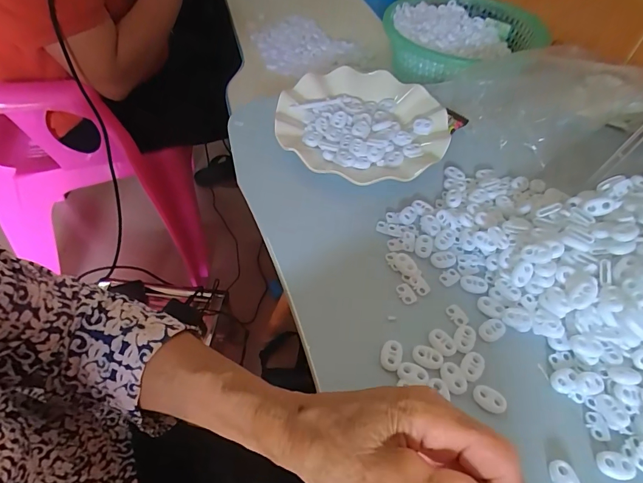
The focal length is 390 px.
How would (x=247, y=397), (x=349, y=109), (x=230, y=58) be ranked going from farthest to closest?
(x=230, y=58) > (x=349, y=109) > (x=247, y=397)

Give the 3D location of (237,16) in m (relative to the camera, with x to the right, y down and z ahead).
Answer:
(-0.174, -0.469, 0.812)

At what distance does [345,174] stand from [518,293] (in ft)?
0.592

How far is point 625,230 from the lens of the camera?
0.305 meters

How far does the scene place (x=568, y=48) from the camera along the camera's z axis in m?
0.497

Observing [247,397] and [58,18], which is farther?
[58,18]

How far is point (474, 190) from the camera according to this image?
15.17 inches

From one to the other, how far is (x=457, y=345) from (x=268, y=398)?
0.151m

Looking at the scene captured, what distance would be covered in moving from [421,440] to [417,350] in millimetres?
103

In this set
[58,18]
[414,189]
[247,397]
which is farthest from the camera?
[58,18]

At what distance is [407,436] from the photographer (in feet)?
0.619

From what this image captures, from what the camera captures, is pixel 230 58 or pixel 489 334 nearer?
pixel 489 334

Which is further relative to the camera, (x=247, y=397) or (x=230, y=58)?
(x=230, y=58)

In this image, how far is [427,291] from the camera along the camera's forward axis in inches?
12.64

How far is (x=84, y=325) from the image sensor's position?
0.278m

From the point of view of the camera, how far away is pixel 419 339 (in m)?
0.295

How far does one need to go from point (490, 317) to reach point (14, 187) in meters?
0.994

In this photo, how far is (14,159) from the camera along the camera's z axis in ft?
3.084

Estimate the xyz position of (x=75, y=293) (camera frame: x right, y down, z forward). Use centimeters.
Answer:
(-18.3, 3.9, 29.1)

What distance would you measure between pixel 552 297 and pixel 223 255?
1062 millimetres

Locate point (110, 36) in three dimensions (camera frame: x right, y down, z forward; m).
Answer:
(-0.343, -0.334, 0.635)

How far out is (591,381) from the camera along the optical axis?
27.4cm

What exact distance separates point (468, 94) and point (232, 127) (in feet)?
0.913
